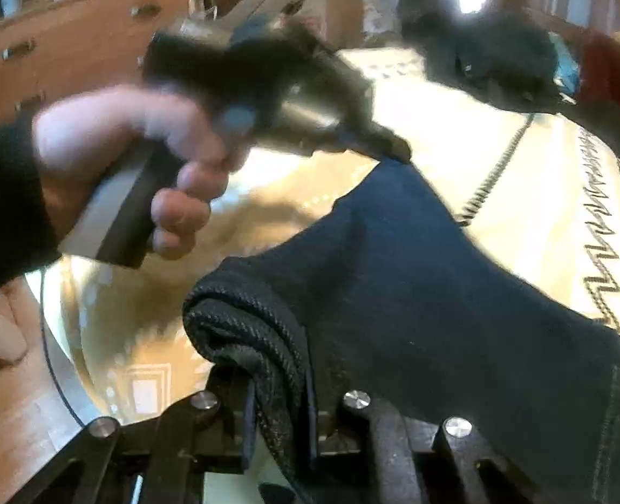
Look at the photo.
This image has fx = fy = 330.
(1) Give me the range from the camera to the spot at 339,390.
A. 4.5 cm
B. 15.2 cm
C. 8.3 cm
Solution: C
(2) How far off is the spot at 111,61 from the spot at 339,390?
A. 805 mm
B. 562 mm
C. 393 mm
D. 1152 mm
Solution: D
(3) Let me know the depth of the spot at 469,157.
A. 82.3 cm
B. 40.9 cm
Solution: B
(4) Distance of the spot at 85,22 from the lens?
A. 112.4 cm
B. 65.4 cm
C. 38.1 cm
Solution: B
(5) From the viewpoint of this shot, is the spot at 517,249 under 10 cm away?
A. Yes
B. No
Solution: B
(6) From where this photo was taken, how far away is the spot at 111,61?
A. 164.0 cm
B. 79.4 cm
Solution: B
